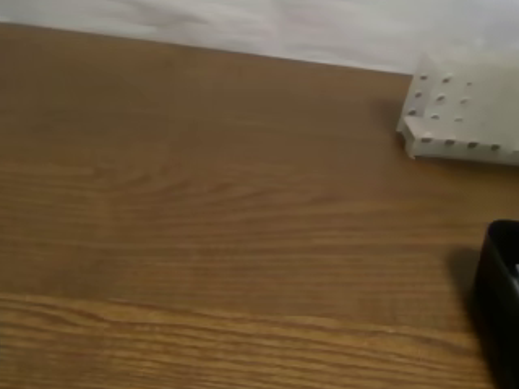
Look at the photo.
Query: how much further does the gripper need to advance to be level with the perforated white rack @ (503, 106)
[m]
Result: 0.369
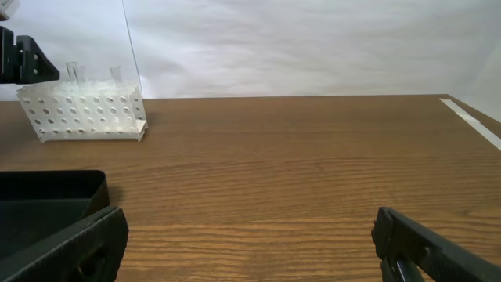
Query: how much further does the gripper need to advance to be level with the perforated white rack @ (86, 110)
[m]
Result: 0.331
